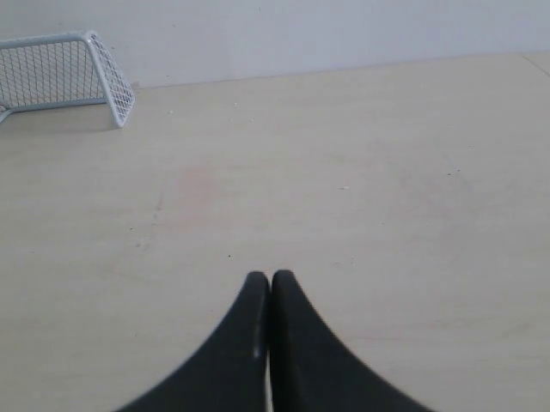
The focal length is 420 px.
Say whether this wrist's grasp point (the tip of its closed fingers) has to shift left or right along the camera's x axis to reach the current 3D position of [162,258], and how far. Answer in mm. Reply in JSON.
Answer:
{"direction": "left", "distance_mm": 97}

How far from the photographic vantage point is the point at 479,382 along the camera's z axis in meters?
0.263

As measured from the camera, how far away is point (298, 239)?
1.237 feet

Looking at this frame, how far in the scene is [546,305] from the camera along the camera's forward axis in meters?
0.301

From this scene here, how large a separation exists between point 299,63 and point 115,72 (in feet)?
0.875

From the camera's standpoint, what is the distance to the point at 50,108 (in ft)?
2.141

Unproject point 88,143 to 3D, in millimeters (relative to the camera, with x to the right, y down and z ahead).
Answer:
(-240, -58, 553)

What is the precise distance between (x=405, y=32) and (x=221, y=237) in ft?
1.415

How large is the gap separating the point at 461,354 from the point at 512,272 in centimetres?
8.9

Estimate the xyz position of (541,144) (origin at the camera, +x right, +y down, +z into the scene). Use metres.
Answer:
(0.284, -0.047, 0.454)

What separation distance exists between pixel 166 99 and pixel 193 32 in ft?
0.350

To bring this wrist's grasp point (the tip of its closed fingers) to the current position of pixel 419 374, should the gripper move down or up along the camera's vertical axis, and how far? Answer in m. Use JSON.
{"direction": "down", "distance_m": 0.086}

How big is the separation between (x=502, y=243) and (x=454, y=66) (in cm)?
36.8

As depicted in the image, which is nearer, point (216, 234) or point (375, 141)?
point (216, 234)

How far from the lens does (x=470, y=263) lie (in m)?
0.337

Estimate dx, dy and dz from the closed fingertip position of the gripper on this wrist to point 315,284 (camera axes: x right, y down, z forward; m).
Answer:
(0.034, 0.044, 0.214)

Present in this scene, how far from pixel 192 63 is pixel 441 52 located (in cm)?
37.6

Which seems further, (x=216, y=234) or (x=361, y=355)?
(x=216, y=234)

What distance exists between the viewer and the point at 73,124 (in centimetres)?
60.3

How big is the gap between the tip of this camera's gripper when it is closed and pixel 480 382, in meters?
0.211

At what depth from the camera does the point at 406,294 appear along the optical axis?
31.9 centimetres

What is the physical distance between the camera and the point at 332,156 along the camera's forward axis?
47.5cm

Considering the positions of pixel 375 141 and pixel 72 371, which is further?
pixel 375 141

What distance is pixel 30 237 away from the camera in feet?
1.362

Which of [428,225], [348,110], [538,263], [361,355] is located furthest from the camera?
[348,110]

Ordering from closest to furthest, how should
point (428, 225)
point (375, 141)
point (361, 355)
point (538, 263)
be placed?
1. point (361, 355)
2. point (538, 263)
3. point (428, 225)
4. point (375, 141)

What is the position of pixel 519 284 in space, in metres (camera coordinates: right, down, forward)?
(0.182, 0.071, 0.317)
